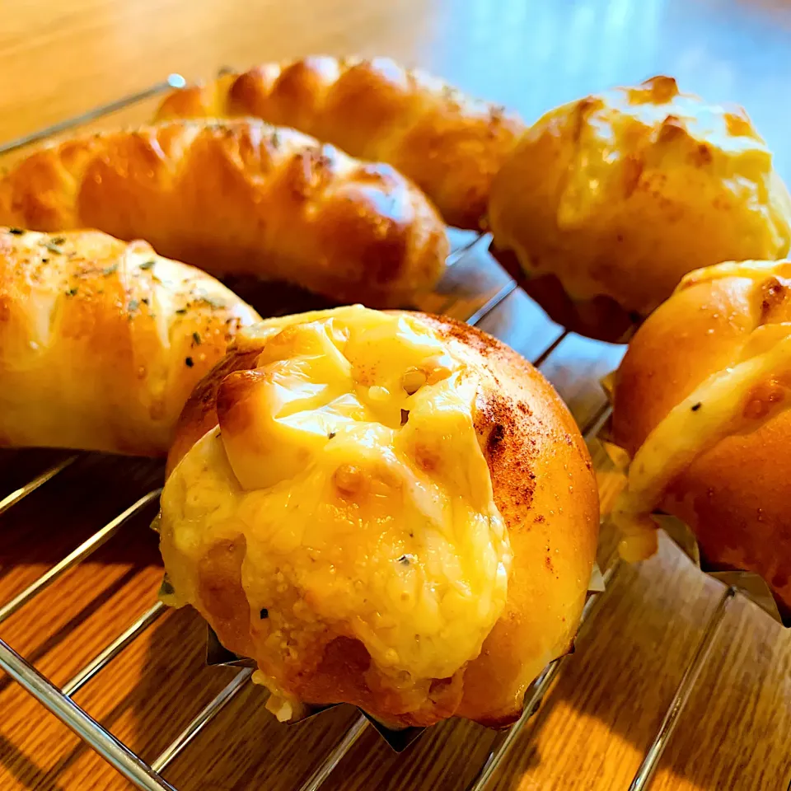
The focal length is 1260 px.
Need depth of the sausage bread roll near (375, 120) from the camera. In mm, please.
Approx. 431 millimetres
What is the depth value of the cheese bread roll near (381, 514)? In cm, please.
Approx. 23.4 centimetres
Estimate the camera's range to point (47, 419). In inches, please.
Approx. 12.2 inches
